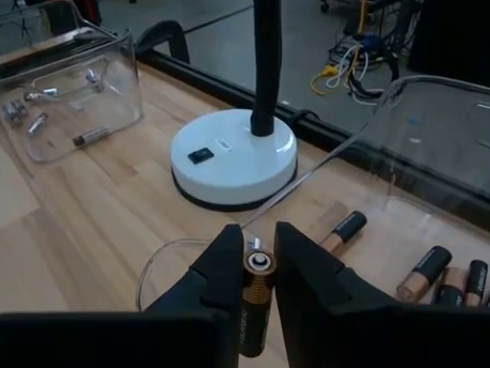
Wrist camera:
Q: How much does the wrist need to advance for the fingertips to be even with the dark cylindrical battery at x=476, y=279?
A: 9.3 centimeters
Q: sideways + vertical offset from gripper axis to the dark cylindrical battery at x=476, y=279
A: right: 15.9 centimeters, then down: 8.6 centimeters
Q: Quick one: fingertip distance to the coppery battery at x=258, y=259?
A: 1.4 centimeters
